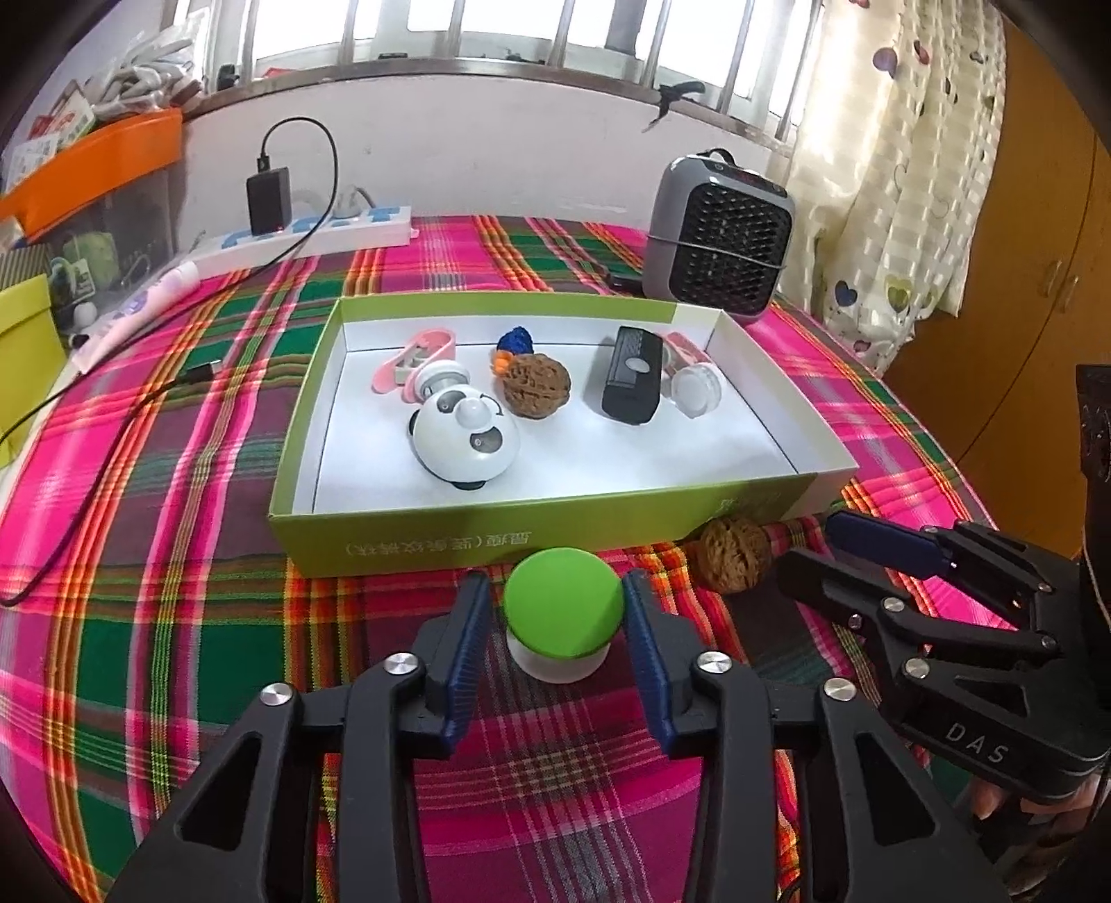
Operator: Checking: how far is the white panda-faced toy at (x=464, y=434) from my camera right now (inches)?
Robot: About 6.4 in.
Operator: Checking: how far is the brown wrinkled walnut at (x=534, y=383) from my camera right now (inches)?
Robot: About 7.4 in.
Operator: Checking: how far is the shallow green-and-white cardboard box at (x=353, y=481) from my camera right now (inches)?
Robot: About 6.3 in.
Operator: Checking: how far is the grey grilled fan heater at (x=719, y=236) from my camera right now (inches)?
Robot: About 10.4 in.
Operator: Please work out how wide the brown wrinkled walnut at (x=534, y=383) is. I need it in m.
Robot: 0.031 m
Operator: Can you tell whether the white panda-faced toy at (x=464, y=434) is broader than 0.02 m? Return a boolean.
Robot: True
